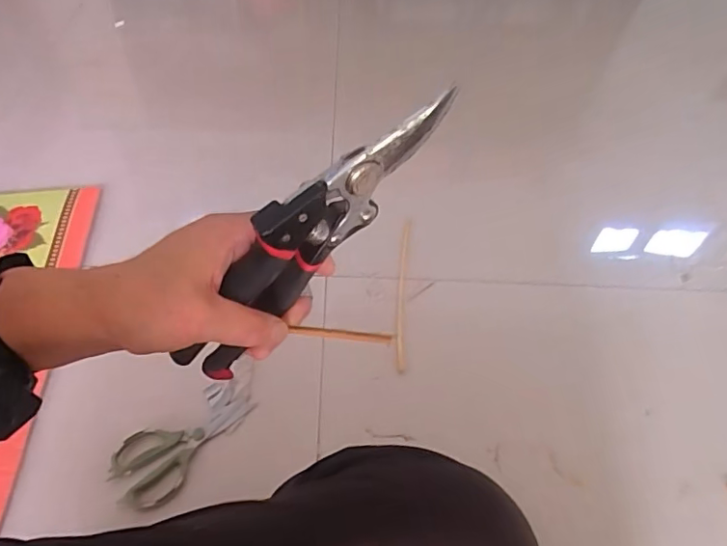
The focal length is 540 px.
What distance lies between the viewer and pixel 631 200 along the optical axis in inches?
103.23

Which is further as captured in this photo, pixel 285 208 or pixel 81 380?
pixel 81 380

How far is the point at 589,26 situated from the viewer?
7.028 feet

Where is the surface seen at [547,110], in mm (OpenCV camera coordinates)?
(783, -715, 2439)

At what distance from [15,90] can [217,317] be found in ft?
6.396

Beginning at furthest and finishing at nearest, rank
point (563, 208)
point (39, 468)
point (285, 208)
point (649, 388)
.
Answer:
1. point (563, 208)
2. point (649, 388)
3. point (39, 468)
4. point (285, 208)

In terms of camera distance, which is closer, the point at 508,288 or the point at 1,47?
the point at 508,288

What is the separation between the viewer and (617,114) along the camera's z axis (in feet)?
7.865

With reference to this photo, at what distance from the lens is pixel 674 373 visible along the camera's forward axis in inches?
33.56

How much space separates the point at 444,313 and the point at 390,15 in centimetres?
166.9

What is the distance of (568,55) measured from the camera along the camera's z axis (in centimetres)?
224.4

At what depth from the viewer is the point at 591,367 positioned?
0.849 metres

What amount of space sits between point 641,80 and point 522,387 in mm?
1924

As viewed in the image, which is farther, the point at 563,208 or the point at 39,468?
the point at 563,208

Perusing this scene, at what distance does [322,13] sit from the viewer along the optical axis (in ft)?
7.003

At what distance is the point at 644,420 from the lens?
0.813 m

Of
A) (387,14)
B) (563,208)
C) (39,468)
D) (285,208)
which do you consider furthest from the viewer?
(563,208)

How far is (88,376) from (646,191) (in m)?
2.535

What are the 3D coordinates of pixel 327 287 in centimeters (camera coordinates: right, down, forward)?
(-6.9, 2.5, 94.8)

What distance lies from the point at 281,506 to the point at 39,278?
0.663ft

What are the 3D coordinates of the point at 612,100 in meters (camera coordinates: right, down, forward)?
(1.015, -0.721, 2.352)

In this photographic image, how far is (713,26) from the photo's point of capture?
6.709ft

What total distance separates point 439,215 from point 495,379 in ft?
4.170
